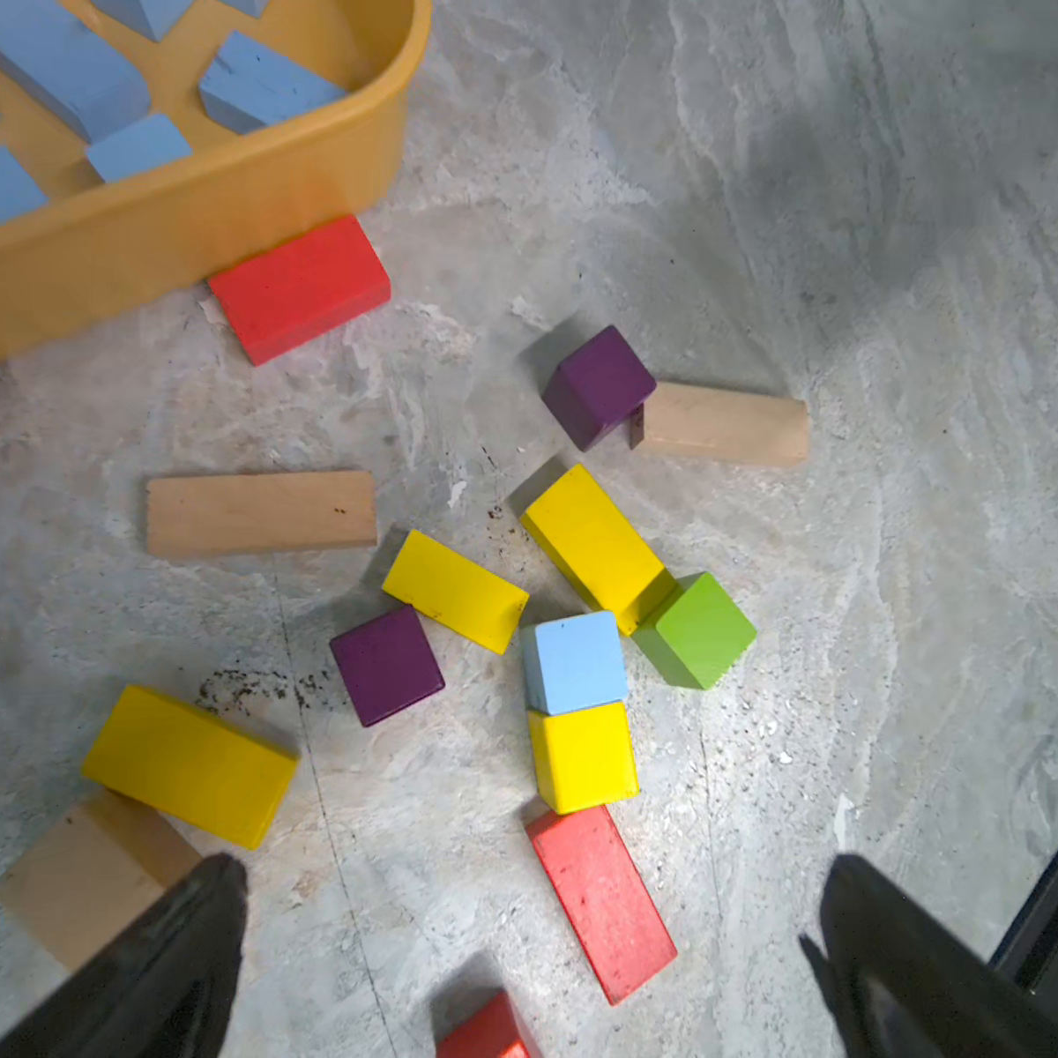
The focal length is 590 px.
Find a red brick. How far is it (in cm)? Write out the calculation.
Pixel: (598, 887)
Opposite edges: (568, 916), (641, 879)
Apparent size = sqrt((641 - 568)^2 + (916 - 879)^2) = 82 px
Physical size ≈ 2.9 cm
Distance = focal length * physical size / apparent size = 590 * 2.9 / 82 = 20.9 cm
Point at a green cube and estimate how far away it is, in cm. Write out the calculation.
Pixel: (692, 637)
Opposite edges: (662, 603), (730, 666)
Apparent size = sqrt((730 - 662)^2 + (666 - 603)^2) = 93 px
Physical size ≈ 3.3 cm
Distance = focal length * physical size / apparent size = 590 * 3.3 / 93 = 20.9 cm
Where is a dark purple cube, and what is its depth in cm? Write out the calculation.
Pixel: (598, 391)
Opposite edges: (571, 354), (623, 421)
Apparent size = sqrt((623 - 571)^2 + (421 - 354)^2) = 85 px
Physical size ≈ 3.1 cm
Distance = focal length * physical size / apparent size = 590 * 3.1 / 85 = 21.5 cm
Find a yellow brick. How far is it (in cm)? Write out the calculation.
Pixel: (168, 755)
Opposite edges: (104, 726), (279, 803)
Apparent size = sqrt((279 - 104)^2 + (803 - 726)^2) = 191 px
Physical size ≈ 6.0 cm
Distance = focal length * physical size / apparent size = 590 * 6.0 / 191 = 18.5 cm
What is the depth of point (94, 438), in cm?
21.6
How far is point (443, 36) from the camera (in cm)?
26.9
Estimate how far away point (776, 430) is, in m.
0.254
